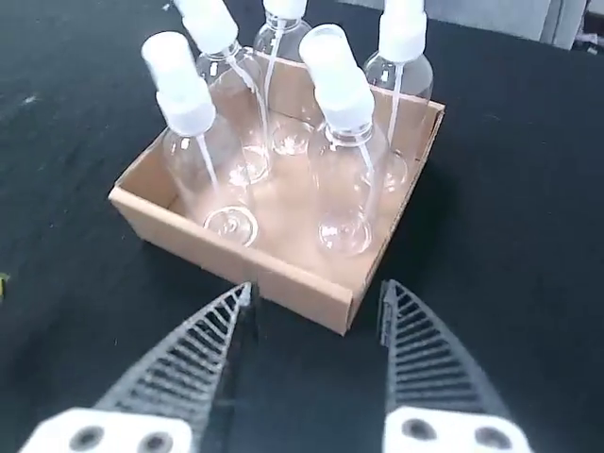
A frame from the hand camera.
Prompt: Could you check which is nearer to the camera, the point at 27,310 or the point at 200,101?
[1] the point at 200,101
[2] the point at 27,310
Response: 1

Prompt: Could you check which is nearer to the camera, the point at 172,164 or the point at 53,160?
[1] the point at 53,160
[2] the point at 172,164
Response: 2

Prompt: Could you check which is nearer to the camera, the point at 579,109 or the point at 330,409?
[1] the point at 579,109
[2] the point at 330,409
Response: 2

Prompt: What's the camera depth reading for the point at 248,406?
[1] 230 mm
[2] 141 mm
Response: 1

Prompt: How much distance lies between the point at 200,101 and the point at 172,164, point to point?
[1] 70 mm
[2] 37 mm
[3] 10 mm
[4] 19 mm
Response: 2

